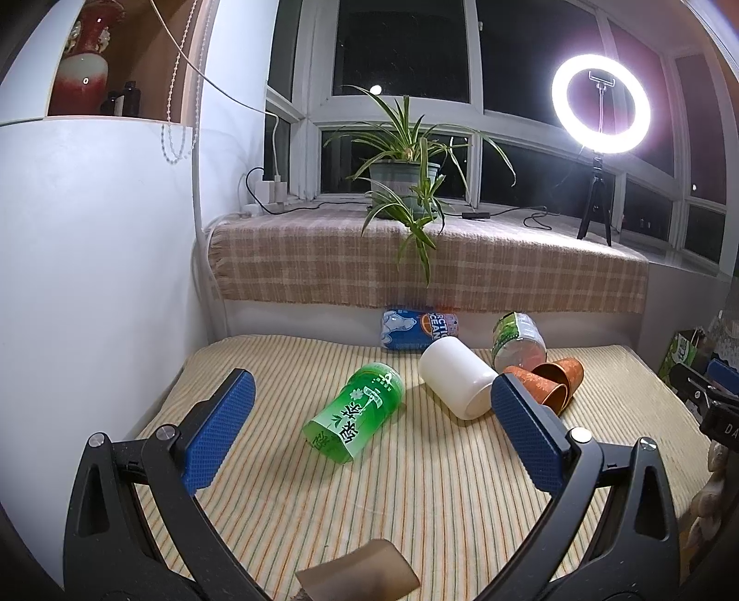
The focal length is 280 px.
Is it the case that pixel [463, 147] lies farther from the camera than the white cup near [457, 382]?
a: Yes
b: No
a: Yes
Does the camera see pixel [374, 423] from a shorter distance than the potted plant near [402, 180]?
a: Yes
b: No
a: Yes
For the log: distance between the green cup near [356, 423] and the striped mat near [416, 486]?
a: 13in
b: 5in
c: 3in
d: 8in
c: 3in
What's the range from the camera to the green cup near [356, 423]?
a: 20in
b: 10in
b: 10in
